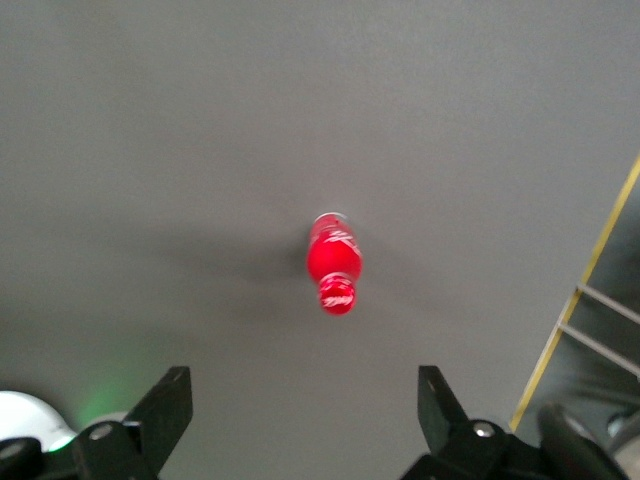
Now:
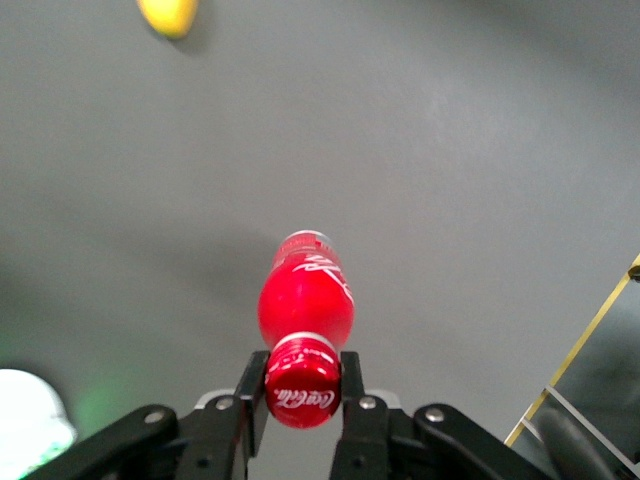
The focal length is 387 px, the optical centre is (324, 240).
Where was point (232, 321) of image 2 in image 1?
[192, 279]
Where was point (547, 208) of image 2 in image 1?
[542, 41]
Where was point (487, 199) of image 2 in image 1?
[461, 49]
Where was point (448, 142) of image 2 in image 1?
out of view
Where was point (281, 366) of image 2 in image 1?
moved
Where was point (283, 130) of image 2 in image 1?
[182, 22]
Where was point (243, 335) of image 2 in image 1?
[210, 293]
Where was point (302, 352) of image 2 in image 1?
moved
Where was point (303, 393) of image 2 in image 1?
moved
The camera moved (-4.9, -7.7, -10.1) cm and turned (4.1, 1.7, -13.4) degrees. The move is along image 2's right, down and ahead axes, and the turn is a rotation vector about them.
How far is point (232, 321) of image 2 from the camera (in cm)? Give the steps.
Match in image 1: (192, 279)
Lens distortion: small
Without the rotation = (192, 279) rotated by (-4.1, -1.7, 13.4) degrees = (169, 274)
Parallax in x = 169 - 232 = -63 px
Pixels from centre = 169 - 324 = -155 px
Depth = (focal length × move right - pixels from centre × move ahead) / parallax = (387 × (-4.9) - (-155) × (-10.1)) / (-63) = (-1896.3 - 1565.5) / (-63) = -3461.8 / (-63) = 54.9 cm
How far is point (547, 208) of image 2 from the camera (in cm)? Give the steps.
Match in image 1: (542, 41)
Lens distortion: small
Without the rotation = (542, 41) rotated by (-4.1, -1.7, 13.4) degrees = (556, 129)
Parallax in y = 129 - 208 = -79 px
Pixels from centre = 129 - 240 = -111 px
Depth = (focal length × move down - pixels from centre × move ahead) / parallax = (387 × (-7.7) - (-111) × (-10.1)) / (-79) = (-2979.9 - 1121.1) / (-79) = -4101 / (-79) = 51.9 cm
